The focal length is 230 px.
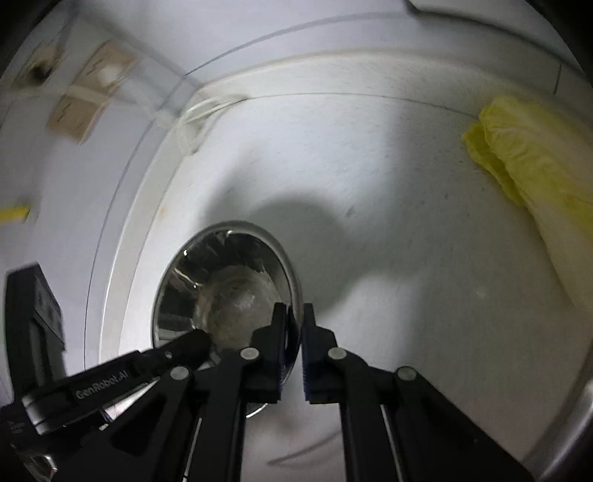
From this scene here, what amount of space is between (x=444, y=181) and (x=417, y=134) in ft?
0.19

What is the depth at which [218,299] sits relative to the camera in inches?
7.42

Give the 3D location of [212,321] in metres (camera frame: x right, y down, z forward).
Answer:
(-0.072, 0.064, 0.187)

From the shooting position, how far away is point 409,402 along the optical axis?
0.172ft

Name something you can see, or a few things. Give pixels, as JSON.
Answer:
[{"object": "yellow cloth", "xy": [534, 178]}]

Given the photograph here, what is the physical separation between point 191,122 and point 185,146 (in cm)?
5.0

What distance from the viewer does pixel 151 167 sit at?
13.39 inches

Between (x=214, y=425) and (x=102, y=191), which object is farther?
(x=102, y=191)

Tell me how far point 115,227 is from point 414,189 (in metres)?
0.46

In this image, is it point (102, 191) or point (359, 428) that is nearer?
point (359, 428)

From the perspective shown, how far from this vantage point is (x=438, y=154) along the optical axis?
15.4cm

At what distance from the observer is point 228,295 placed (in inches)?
7.32

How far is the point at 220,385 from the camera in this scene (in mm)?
60

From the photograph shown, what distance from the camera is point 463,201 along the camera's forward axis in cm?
13.6

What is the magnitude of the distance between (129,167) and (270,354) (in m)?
0.41

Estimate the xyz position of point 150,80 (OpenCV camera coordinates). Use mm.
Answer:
(-251, -298, 254)

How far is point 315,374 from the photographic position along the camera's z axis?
7.2cm

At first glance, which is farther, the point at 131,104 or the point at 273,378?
the point at 131,104
